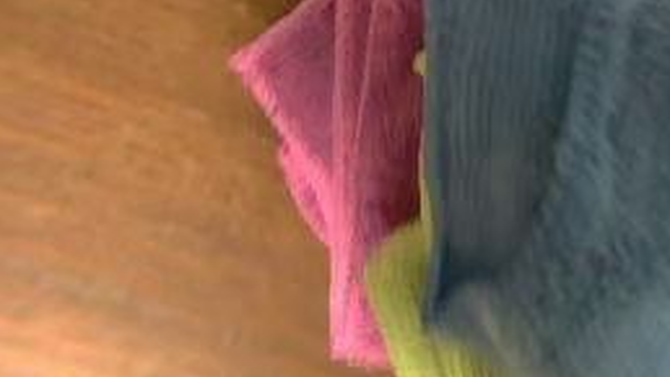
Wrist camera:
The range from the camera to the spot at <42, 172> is 23.9 centimetres.
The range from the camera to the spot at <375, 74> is 19.1 centimetres.
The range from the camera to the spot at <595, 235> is 13.0 centimetres.
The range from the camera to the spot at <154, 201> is 24.2 centimetres.
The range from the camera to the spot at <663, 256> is 12.9 centimetres.
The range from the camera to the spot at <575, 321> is 13.4 centimetres.
